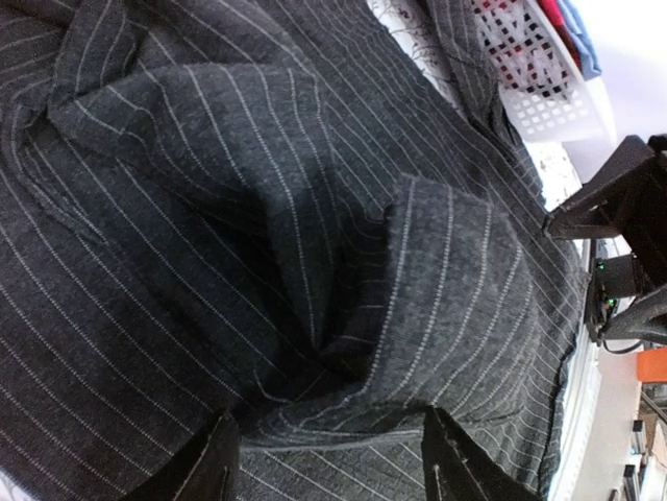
Is the distance from the camera to the surface at <305, 50> greater than the distance to the surface at <424, 96>? True or false?
False.
Quick one: depth of the surface at <235, 45>? Give it in centimeters.
12.1 cm.
How far off is the surface at <69, 277> from whoever took this picture? Give it in centimeters.
10.1 cm.
Which sits further from the lens, the surface at <119, 31> or the surface at <47, 443>?
The surface at <119, 31>.
Please tell me the depth of the surface at <367, 434> as seen from the camera. Give it in centimeters.
10.3 cm.
